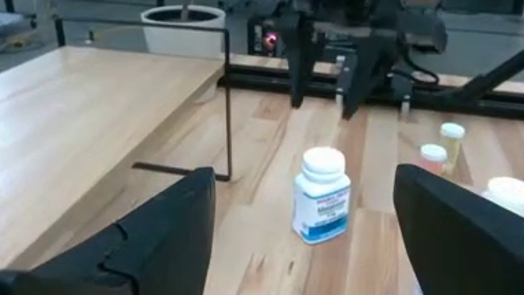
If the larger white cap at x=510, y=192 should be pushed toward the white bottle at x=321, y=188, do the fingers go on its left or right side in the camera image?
right
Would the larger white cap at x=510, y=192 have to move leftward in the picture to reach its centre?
yes
